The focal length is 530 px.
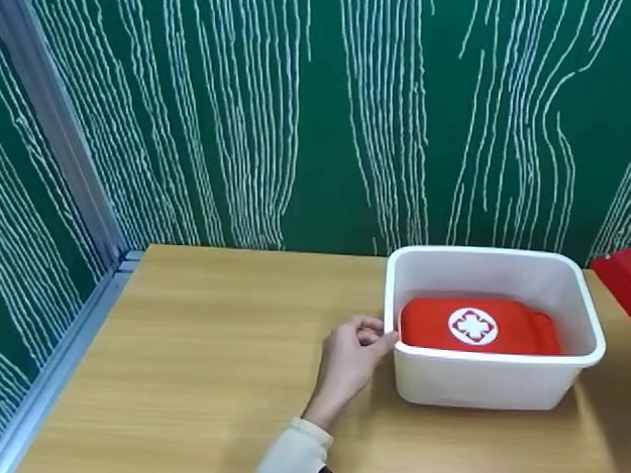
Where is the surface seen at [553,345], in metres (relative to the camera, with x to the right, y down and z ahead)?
(0.352, 0.162, 0.752)

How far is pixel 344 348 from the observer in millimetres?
602

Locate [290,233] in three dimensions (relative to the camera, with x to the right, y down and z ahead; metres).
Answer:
(-0.043, -0.006, 0.989)

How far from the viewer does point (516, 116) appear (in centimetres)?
75.7

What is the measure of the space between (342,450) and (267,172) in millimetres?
451

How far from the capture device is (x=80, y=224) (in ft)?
3.231

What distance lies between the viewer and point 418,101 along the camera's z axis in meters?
0.766

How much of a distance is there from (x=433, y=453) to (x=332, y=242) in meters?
0.420

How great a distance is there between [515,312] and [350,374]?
1.023ft

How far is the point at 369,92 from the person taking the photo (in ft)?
2.535

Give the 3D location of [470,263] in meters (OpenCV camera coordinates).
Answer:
(0.232, 0.040, 0.777)

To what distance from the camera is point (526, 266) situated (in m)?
0.772

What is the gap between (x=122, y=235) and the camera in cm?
104.7

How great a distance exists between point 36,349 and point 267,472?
54.8cm

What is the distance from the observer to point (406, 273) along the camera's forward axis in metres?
0.781

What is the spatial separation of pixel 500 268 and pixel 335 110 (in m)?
0.345

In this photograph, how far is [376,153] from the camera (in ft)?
2.757

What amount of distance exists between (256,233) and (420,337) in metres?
0.410
